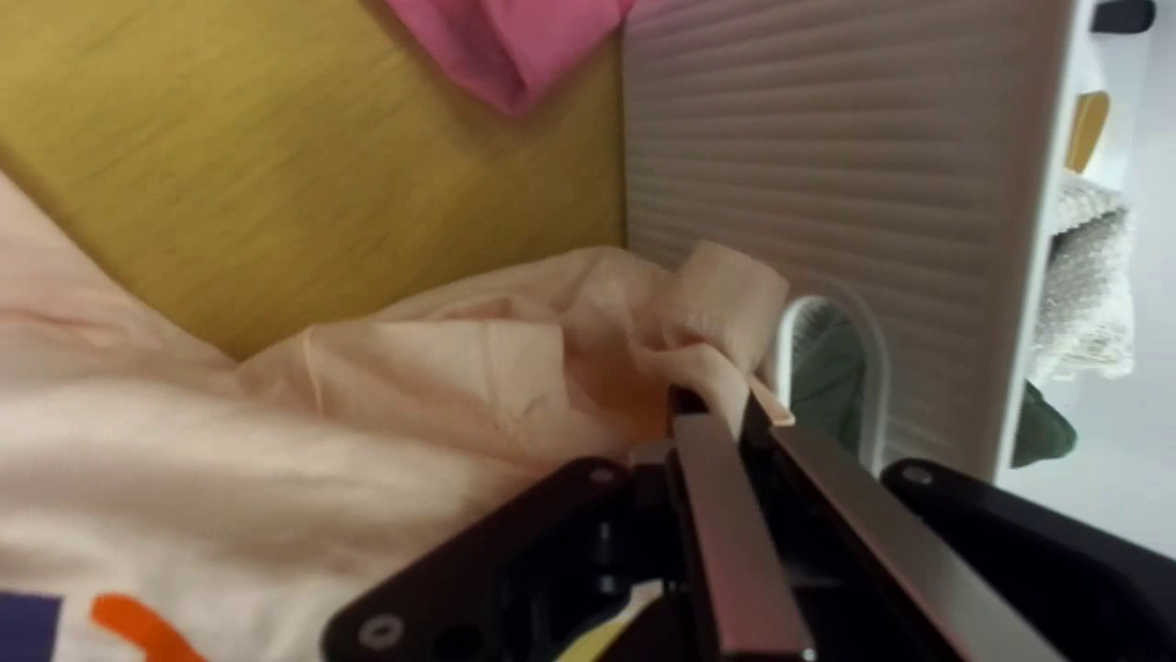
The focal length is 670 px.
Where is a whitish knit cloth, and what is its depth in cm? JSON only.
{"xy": [1084, 336], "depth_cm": 30.9}
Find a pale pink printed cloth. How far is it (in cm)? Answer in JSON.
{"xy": [226, 488], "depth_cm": 16.8}
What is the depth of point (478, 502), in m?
0.17
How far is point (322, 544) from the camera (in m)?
0.17
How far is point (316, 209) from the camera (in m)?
0.21
